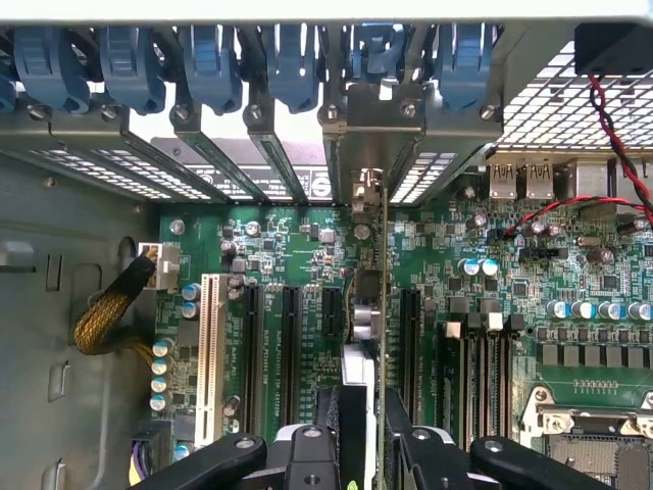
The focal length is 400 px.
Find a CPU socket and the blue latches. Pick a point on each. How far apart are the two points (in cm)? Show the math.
CPU socket: pixel (603, 428), depth ≈ 20.1 cm
Blue latches: pixel (214, 72), depth ≈ 9.5 cm
Gap in the image plane ≈ 21.3 cm
Depth gap = 20.1 - 9.5 = 10.6 cm
Total distance = √(gap in the image plane² + depth gap²) = √(21.3² + 10.6²) = 23.8 cm
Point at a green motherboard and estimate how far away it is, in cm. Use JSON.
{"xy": [286, 236], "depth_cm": 21.9}
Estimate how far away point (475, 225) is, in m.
0.21
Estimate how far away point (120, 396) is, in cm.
19.9
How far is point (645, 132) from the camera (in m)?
0.15
